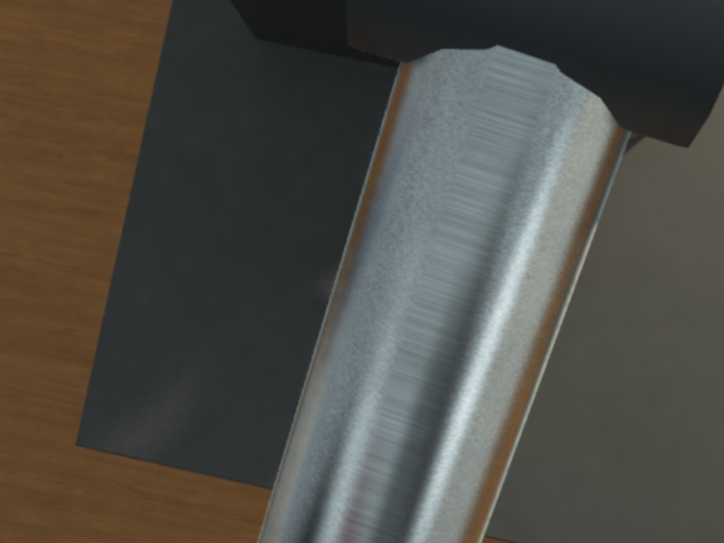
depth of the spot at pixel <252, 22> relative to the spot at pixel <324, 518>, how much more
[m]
0.599 m
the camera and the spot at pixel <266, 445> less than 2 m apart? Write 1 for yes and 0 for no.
1
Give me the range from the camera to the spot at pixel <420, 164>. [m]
0.364 m
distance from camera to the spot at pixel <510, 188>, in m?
0.355 m
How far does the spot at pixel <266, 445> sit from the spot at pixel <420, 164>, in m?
0.703 m
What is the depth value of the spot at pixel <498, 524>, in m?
1.008 m
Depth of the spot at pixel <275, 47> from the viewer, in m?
1.060 m
